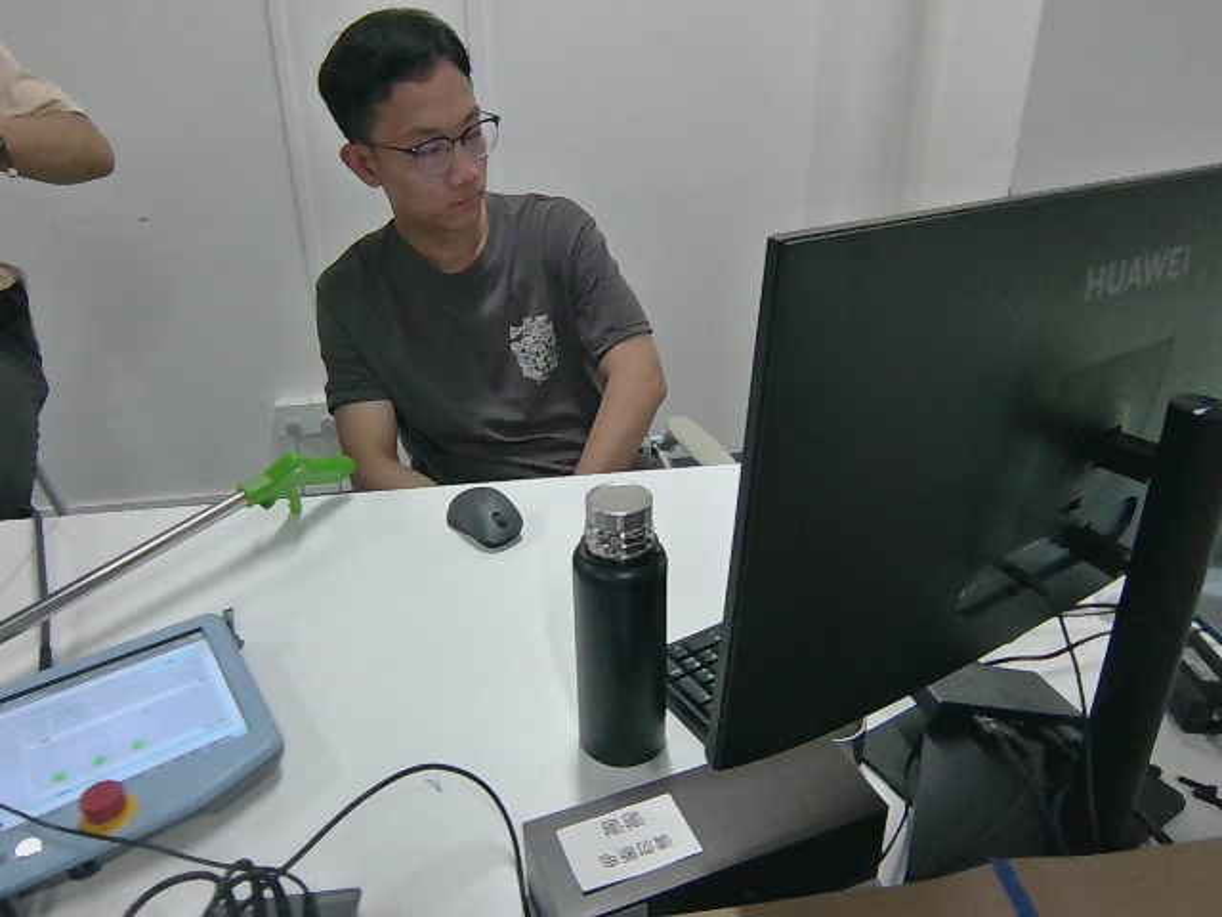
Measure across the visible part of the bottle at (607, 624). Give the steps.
Actual size ≈ 6.6 cm
Edges: (575, 624), (665, 624)
Size in pixels = 665 − 575 = 90 px
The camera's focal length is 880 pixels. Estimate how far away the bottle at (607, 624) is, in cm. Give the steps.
Depth = focal length × actual size / size in pixels = 880 × 6.6 / 90 = 64.5 cm
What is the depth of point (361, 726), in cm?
73.8
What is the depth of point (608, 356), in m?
1.288
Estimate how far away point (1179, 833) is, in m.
0.628
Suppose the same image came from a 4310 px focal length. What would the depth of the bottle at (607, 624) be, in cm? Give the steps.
Depth = focal length × actual size / size in pixels = 4310 × 6.6 / 90 = 316.1 cm
